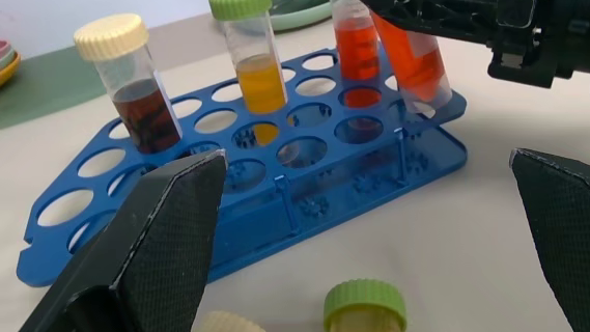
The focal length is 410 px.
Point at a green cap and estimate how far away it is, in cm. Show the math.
Pixel: (363, 292)
Endpoints: (325, 305), (404, 305)
Size in pixels = 404 - 325 = 79 px
Actual size ≈ 3.2 cm
Depth = focal length · actual size / size in pixels = 410 · 3.2 / 79 = 16.6 cm
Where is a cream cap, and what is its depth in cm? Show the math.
Pixel: (116, 35)
Endpoints: (77, 48), (144, 26)
Size in pixels = √((144 - 77)² + (48 - 26)²) = 71 px
Actual size ≈ 3.3 cm
Depth = focal length · actual size / size in pixels = 410 · 3.3 / 71 = 19.1 cm
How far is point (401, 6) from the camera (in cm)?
19.1
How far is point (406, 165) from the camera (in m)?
0.263
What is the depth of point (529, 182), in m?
0.093
